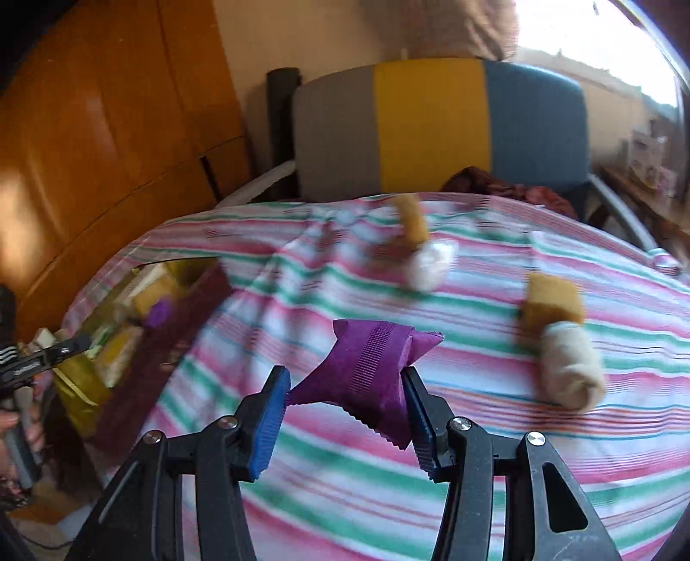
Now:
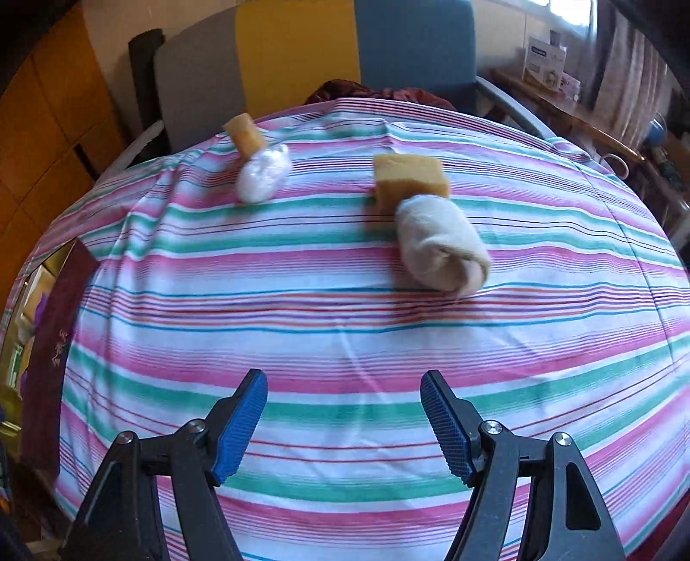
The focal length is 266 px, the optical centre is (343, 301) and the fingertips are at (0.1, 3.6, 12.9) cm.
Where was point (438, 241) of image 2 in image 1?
[578, 369]
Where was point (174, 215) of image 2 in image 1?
[334, 275]
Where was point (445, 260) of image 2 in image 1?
[578, 386]
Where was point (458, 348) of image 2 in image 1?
[567, 454]
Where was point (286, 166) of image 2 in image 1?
[450, 262]
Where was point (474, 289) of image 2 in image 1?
[588, 409]
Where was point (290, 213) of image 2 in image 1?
[451, 310]
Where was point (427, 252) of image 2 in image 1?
[567, 377]
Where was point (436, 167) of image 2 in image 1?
[575, 294]
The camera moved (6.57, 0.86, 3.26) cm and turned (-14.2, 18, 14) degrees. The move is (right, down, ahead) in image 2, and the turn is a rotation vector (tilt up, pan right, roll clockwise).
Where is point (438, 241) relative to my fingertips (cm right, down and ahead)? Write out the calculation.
Match in image 1: (578, 369)
Lens distortion: too large to triangulate
Depth ≈ 14.6 cm
Right of the camera ≈ 5.6 cm
Down from the camera ≈ -3.6 cm
Offset = (right, down, depth) − fingertips = (5.6, -3.6, 14.6) − (0.1, 3.6, 12.9) = (5.5, -7.2, 1.7) cm
Is that point where the fingertips would close? no
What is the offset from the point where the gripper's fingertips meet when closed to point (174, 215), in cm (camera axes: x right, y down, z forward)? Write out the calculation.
Match in image 1: (334, 275)
Lens distortion: too large to triangulate
Depth ≈ 22.7 cm
Right of the camera ≈ -17.7 cm
Down from the camera ≈ -9.1 cm
Offset = (right, down, depth) − fingertips = (-17.7, -9.1, 22.7) − (0.1, 3.6, 12.9) = (-17.8, -12.7, 9.8) cm
Is that point where the fingertips would close? no
